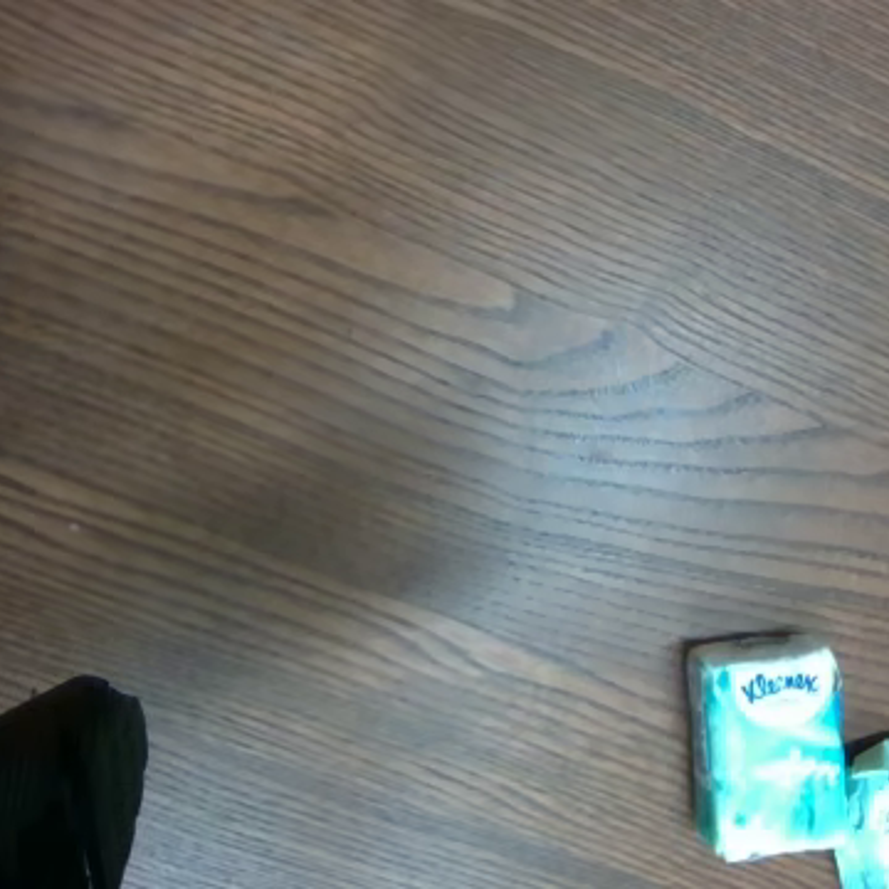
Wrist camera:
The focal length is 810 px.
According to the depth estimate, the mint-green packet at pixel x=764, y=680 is eleven inches from the camera.
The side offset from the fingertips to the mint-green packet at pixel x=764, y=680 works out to four inches right.
